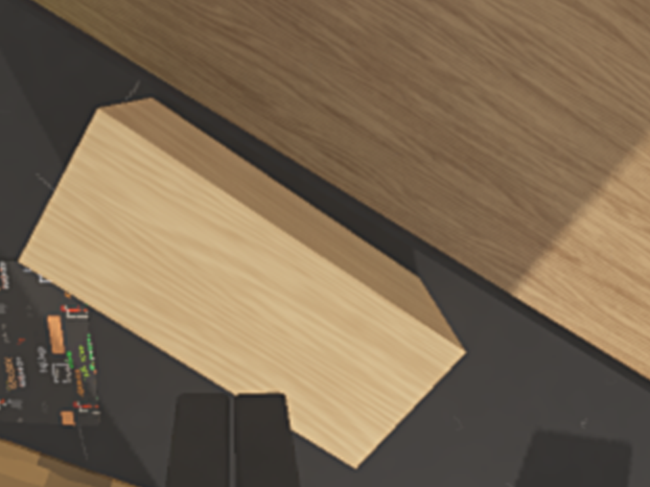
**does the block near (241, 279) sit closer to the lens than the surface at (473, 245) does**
yes

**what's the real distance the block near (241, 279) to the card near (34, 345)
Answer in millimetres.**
138mm

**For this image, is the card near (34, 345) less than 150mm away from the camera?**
no

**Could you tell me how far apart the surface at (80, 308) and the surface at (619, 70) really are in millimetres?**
955mm

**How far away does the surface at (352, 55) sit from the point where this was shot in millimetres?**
935mm

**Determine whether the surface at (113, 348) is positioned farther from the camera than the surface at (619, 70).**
no

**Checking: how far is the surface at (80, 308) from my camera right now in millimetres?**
241mm

